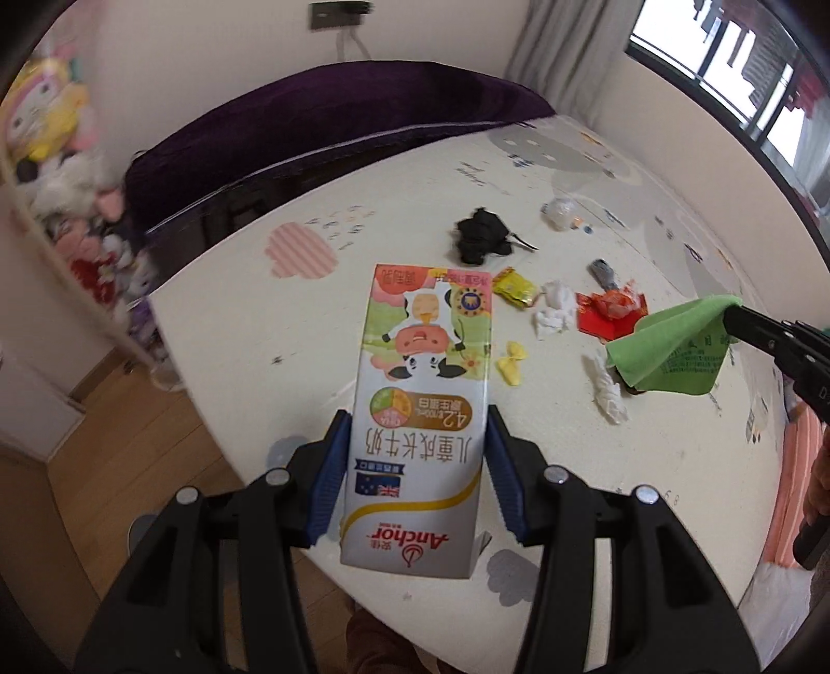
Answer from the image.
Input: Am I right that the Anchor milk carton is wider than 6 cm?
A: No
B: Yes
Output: A: No
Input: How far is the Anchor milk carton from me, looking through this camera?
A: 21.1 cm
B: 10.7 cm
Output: B: 10.7 cm
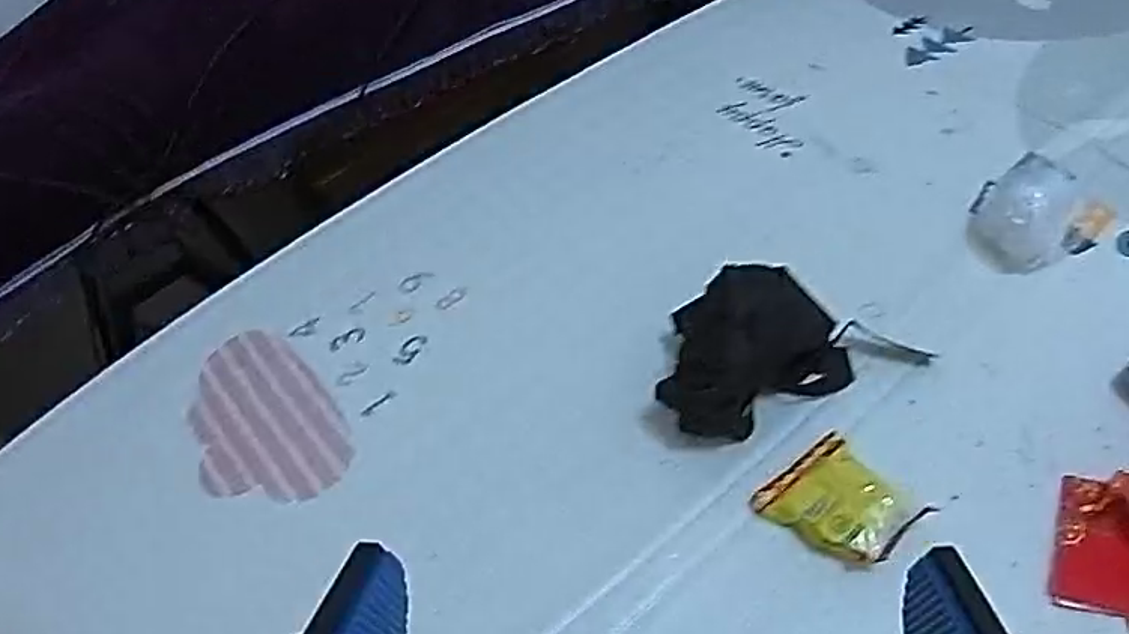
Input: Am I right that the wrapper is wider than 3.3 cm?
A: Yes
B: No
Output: A: Yes
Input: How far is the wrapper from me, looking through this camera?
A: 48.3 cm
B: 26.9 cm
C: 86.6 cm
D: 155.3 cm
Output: A: 48.3 cm
